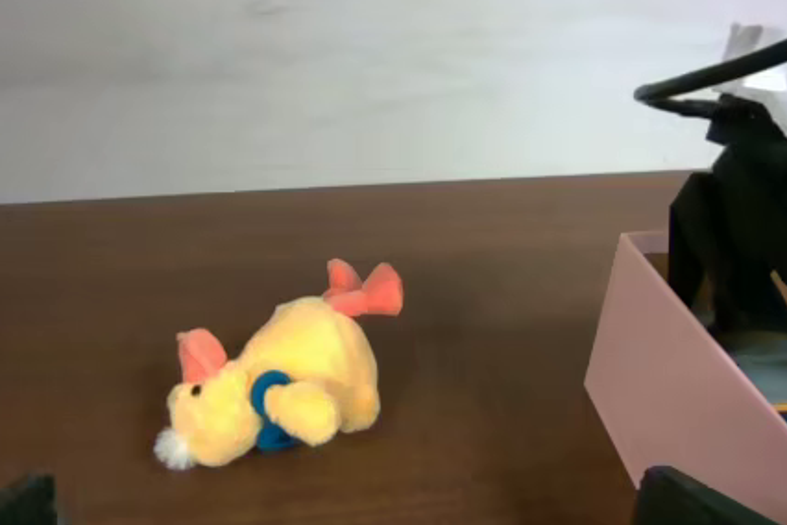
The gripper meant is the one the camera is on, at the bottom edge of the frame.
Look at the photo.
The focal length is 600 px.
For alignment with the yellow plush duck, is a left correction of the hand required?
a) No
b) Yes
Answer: b
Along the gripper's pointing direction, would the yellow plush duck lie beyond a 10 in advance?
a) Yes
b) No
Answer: b
